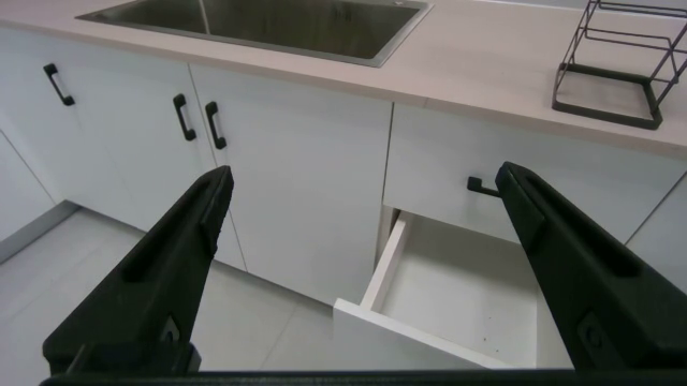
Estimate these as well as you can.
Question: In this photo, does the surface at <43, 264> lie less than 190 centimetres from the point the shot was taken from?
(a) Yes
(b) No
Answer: a

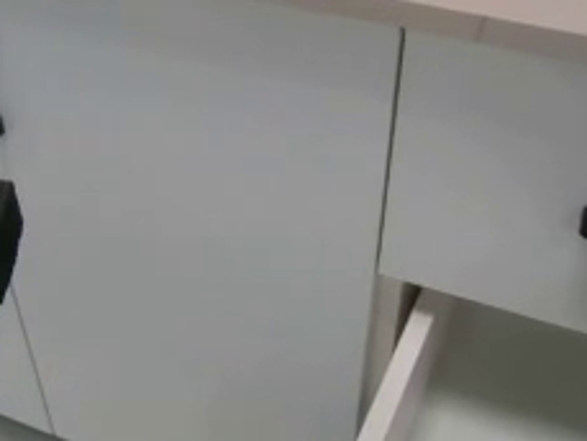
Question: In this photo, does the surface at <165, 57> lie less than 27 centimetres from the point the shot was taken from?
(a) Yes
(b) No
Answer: b

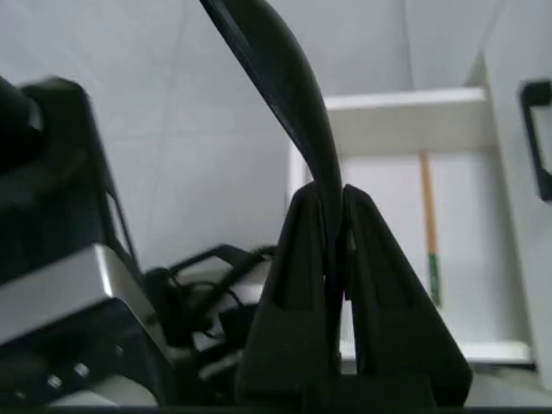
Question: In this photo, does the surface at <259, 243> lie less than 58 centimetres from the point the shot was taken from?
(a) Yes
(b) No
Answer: b

